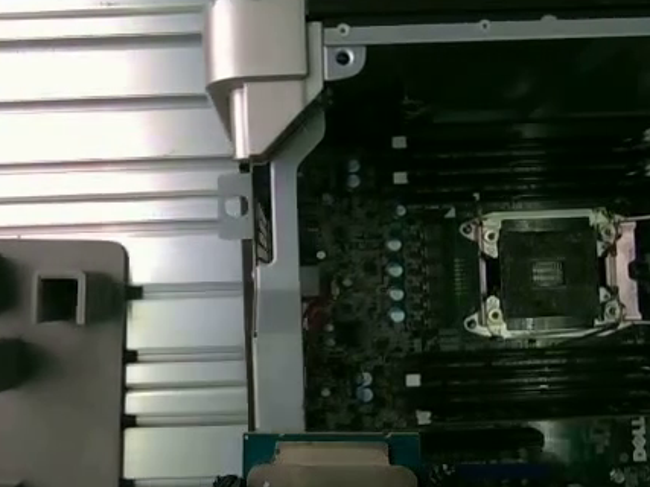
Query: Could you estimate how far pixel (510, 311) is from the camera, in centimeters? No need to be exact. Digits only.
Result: 36
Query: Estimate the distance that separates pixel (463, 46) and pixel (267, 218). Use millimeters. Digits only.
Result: 94
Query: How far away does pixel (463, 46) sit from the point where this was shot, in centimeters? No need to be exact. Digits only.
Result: 22
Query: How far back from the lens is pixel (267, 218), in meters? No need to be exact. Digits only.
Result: 0.22
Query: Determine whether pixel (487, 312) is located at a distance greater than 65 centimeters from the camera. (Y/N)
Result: N
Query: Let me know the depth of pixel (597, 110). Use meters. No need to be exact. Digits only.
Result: 0.36
